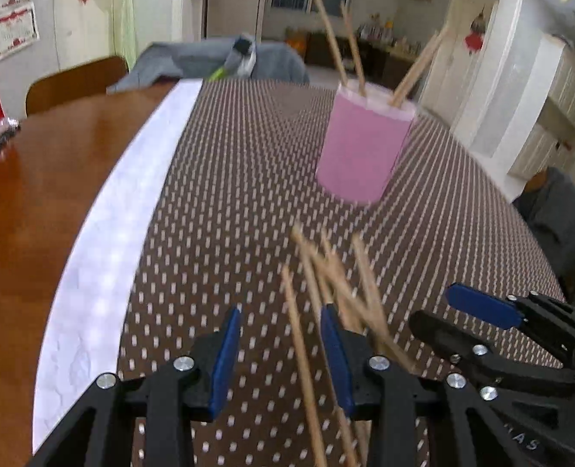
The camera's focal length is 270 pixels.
Estimate how far from the lens the point at (160, 444) is.
Answer: 4.1 cm
Find the distance between the point at (344, 186) and the camera.
Answer: 26.0 cm
Estimate how far from the lens the point at (122, 140) is.
Answer: 30.1 cm
17 cm — is the point at (195, 382) closer than that to the camera? (yes/no)
Answer: yes
What's the camera's distance to the point at (60, 203)?
Answer: 21.2 cm
Tell me the distance between the point at (122, 140) and the point at (195, 382).
Answer: 35.6 cm
If I'm looking through this camera, how far away is the point at (274, 400)?
Answer: 13.6 cm
